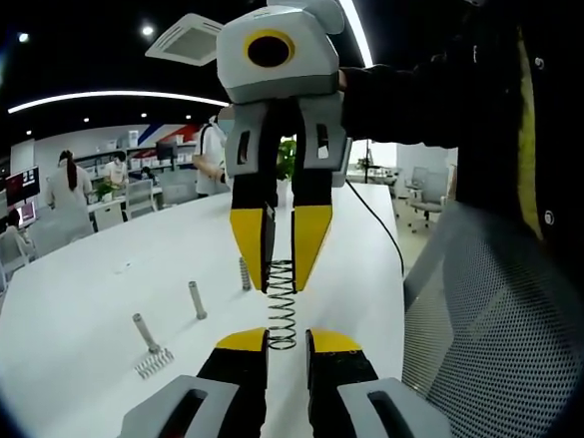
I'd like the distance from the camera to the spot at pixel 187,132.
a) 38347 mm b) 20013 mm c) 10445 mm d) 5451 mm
d
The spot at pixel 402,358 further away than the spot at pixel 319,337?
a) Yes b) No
a
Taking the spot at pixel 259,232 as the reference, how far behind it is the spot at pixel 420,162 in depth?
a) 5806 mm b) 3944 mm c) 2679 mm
b
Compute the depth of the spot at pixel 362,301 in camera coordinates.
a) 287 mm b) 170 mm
a
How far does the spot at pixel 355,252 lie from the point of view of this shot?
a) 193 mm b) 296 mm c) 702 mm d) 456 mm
d
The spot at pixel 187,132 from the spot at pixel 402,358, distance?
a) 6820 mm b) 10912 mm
a
